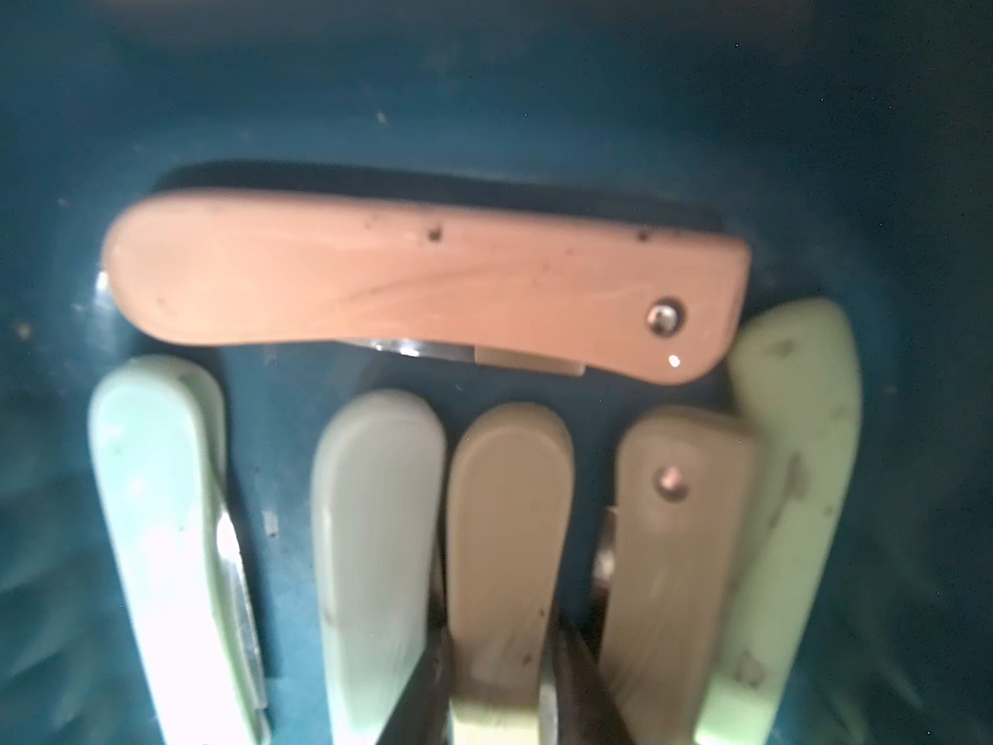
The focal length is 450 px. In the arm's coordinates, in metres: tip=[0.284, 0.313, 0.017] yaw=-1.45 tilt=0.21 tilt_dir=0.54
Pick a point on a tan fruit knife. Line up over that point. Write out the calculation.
Tan fruit knife: pixel (511, 497)
Going straight down, the gripper lands at: (517, 655)
Offset right in the picture ~ 0.000 m
Offset up in the picture ~ 0.038 m
Picture right, in the arm's axes = (cos(yaw), sin(yaw)) = (cos(-1.45), sin(-1.45)) = (0.121, -0.993)
Picture up, in the arm's axes = (-sin(yaw), cos(yaw)) = (0.993, 0.121)
Move = offset right * picture right + offset up * picture up = 0.000 * (0.121, -0.993) + 0.038 * (0.993, 0.121) = (0.038, 0.005) m
Target = tip + move = (0.284, 0.313) + (0.038, 0.005) = (0.322, 0.318) m
Length of the move = sqrt(0.038**2 + 0.005**2) = 0.038 m
Lined up before the move (within 0.02 m)? 0.038 >= 0.02, so no
